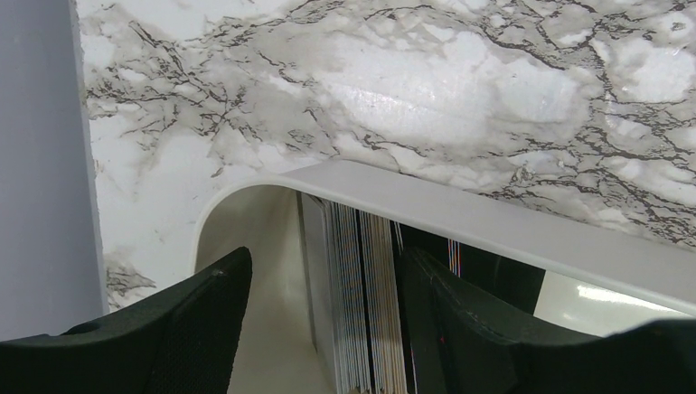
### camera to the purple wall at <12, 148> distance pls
237 mm

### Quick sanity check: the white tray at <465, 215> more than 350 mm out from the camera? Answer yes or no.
no

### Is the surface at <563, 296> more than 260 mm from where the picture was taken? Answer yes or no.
no

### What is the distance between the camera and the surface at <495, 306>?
88 mm

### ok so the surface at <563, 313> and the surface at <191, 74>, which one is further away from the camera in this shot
the surface at <191, 74>

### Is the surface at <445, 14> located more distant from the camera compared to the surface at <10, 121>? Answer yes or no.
no

